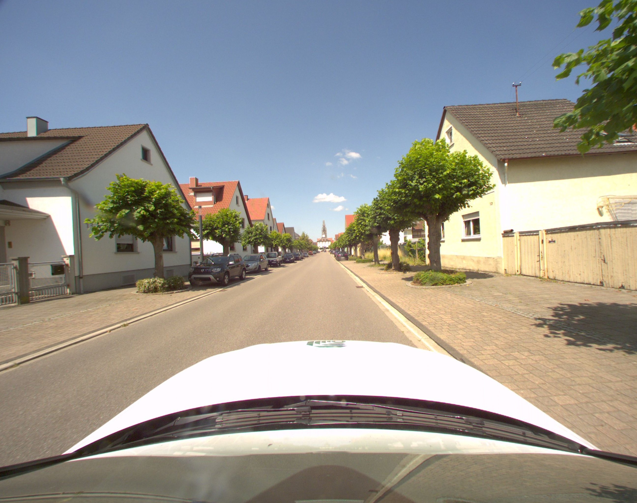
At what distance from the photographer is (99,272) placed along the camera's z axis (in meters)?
11.2

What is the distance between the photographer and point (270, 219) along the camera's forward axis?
4662cm

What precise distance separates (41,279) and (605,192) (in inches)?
957

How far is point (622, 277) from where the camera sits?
6107mm

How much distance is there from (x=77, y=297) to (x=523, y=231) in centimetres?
1804

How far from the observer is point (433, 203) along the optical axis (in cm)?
811

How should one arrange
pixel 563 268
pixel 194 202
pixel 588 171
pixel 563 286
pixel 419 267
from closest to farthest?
pixel 563 286 < pixel 563 268 < pixel 588 171 < pixel 419 267 < pixel 194 202

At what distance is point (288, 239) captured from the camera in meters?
43.6

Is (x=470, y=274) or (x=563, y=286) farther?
(x=470, y=274)

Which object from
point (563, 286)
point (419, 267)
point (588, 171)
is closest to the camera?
point (563, 286)

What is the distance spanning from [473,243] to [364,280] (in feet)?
19.2

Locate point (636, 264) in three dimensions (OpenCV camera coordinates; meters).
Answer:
(7.64, 0.34, 5.82)

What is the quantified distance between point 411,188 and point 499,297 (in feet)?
13.3

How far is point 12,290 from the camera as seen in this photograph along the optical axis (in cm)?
819

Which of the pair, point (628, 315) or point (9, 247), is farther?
point (9, 247)

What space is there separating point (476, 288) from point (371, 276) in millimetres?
5874

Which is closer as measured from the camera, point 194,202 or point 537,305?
point 537,305

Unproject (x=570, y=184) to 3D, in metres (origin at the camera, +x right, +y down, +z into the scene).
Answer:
(10.48, -2.75, 10.11)

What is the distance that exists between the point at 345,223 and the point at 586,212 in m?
70.1

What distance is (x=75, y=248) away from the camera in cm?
1023

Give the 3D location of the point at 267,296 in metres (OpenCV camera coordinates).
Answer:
(-1.95, 1.62, 8.38)

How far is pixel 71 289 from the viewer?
10036 mm

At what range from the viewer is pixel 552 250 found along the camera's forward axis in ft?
26.2
